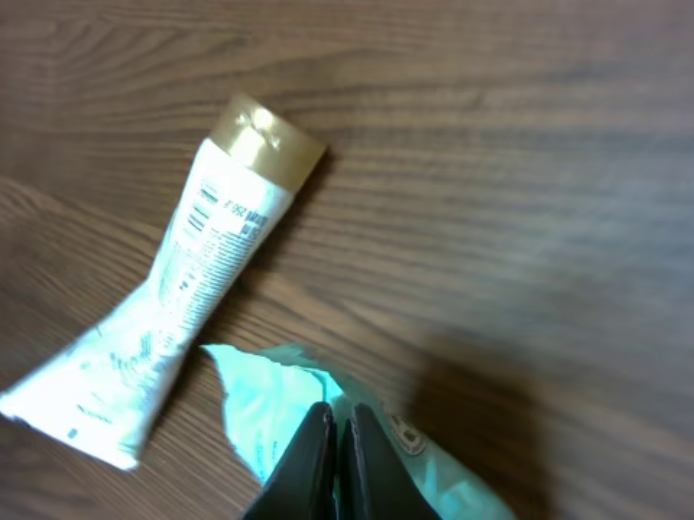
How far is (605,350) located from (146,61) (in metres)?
0.300

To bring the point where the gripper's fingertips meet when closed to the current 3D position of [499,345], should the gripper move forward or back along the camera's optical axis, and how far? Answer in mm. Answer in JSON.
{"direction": "forward", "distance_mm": 92}

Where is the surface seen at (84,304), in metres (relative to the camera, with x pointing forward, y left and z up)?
(0.296, 0.168, -0.028)

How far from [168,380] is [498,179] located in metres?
0.176

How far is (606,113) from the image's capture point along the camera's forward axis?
0.586 feet

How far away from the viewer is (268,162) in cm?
19.8

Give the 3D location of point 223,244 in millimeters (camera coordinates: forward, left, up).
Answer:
(200, 53, 7)

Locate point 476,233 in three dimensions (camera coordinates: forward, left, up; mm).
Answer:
(195, -53, 11)

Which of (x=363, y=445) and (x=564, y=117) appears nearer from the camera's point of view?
(x=363, y=445)

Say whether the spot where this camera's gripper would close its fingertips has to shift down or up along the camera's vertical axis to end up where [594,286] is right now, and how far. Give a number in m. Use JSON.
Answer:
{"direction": "up", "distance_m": 0.024}

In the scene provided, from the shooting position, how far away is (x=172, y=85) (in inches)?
11.09

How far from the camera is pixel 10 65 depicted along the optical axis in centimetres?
36.5

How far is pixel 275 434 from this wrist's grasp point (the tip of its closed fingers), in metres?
0.017

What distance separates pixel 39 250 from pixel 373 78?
262 millimetres

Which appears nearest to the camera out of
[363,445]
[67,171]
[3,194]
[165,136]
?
[363,445]

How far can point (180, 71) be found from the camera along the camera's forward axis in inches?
11.04

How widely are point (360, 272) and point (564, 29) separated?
131 mm

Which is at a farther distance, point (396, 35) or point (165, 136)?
point (165, 136)

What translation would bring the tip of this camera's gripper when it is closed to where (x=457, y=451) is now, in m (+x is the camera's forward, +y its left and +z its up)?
(0.094, -0.046, -0.043)

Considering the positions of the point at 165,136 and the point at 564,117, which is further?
the point at 165,136

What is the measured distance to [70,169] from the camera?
1.040 feet

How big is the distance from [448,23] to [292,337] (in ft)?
0.530

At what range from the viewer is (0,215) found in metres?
0.348

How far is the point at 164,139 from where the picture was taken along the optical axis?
0.281 m

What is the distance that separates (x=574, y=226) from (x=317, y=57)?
14.9 centimetres

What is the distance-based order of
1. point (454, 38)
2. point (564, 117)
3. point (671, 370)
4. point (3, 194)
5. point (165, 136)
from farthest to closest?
point (3, 194)
point (165, 136)
point (454, 38)
point (564, 117)
point (671, 370)

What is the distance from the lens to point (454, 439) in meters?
0.190
